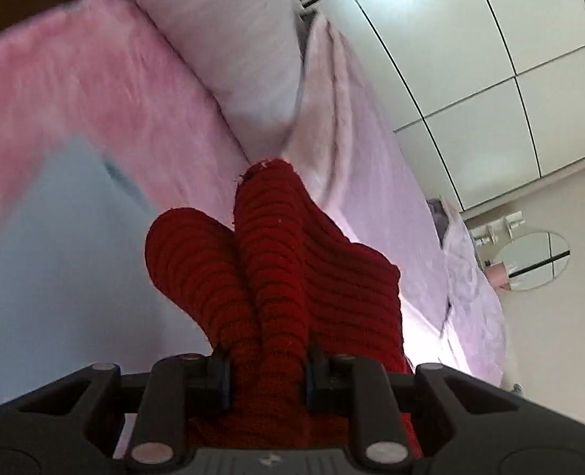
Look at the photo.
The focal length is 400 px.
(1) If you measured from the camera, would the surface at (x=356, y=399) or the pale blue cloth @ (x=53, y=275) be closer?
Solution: The surface at (x=356, y=399).
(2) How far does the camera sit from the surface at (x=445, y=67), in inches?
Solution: 72.8 inches.
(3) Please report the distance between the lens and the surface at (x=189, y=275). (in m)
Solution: 0.149 metres.
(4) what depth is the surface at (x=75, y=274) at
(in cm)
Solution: 25.1 centimetres.
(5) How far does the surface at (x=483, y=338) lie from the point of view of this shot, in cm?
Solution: 107.3 centimetres.
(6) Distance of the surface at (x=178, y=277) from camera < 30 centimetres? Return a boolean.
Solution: True
